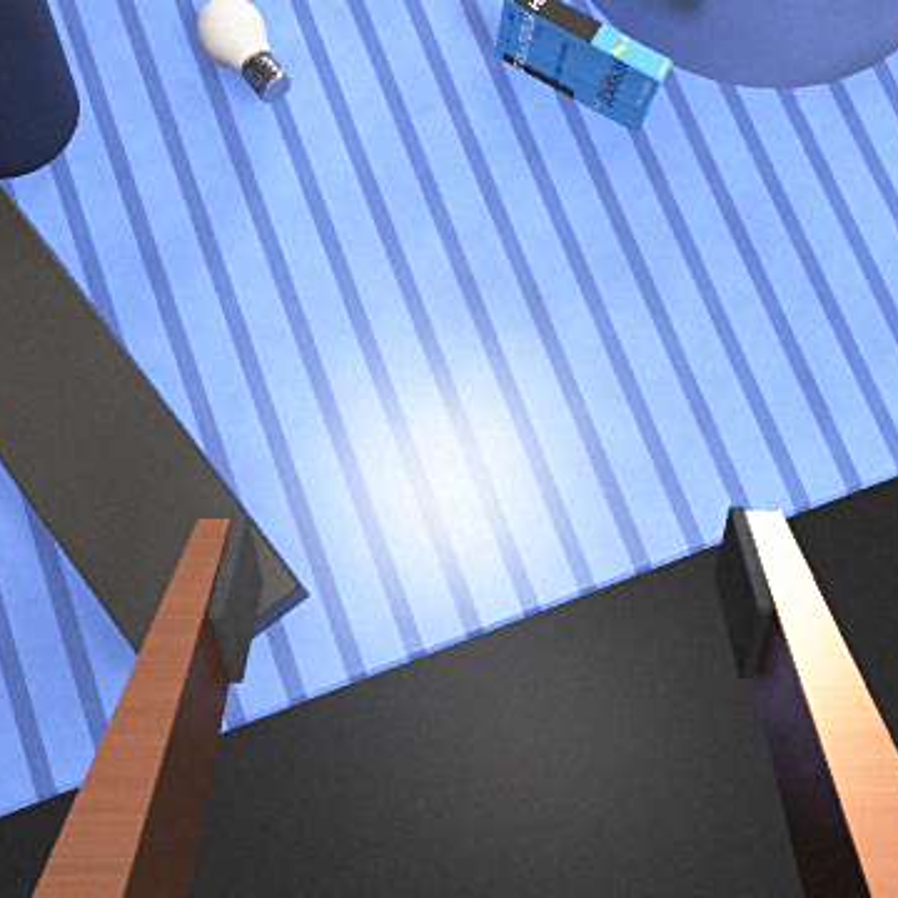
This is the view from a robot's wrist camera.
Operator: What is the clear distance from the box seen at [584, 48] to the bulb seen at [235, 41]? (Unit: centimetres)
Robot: 8.2cm
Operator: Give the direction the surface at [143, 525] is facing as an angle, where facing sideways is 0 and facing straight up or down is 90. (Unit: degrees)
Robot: 90°
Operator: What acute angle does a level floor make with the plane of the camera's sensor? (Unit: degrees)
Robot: 13°
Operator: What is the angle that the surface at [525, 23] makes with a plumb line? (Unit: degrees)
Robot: 1°
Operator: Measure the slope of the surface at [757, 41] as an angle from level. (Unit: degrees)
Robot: 90°
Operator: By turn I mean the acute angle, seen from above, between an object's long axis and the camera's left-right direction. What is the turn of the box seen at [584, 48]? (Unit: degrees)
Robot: 30°
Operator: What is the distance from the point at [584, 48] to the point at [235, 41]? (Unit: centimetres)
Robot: 12.9cm
